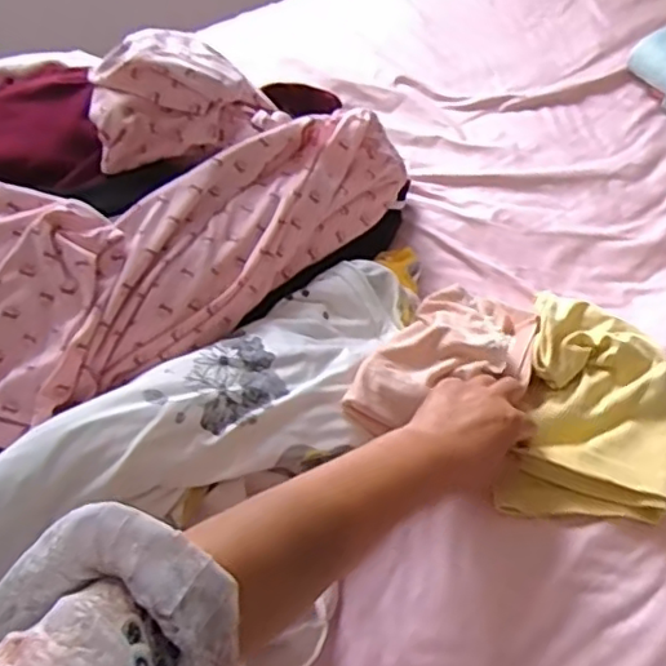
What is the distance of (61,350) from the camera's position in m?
0.57

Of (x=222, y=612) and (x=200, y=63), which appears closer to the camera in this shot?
(x=222, y=612)

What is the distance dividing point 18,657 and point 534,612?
365 mm

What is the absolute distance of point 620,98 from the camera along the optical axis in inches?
36.45

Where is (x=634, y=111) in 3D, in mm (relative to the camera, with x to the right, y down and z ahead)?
(396, -291, 907)

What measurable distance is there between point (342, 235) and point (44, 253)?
275mm

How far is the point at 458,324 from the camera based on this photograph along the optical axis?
657 mm

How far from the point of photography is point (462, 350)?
24.84 inches

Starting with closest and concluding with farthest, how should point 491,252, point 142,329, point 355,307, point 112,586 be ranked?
1. point 112,586
2. point 142,329
3. point 355,307
4. point 491,252

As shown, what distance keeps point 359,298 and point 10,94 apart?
40.3 centimetres

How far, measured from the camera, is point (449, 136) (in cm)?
89.3

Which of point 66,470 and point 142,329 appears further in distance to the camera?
point 142,329

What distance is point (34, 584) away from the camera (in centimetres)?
37.8

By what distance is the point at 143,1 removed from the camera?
151.7 centimetres

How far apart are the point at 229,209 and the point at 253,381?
16.8 centimetres

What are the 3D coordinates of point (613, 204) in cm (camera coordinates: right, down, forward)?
(32.1, -14.7, 79.2)

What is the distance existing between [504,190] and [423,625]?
1.615ft

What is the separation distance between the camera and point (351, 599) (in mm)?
565

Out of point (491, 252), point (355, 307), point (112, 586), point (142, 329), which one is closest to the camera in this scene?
point (112, 586)

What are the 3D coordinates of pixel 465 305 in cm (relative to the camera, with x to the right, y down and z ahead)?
(13.1, -2.8, 69.7)

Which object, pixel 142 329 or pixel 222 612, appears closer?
pixel 222 612

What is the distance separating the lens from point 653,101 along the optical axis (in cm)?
91.4

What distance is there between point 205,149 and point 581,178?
0.43 meters
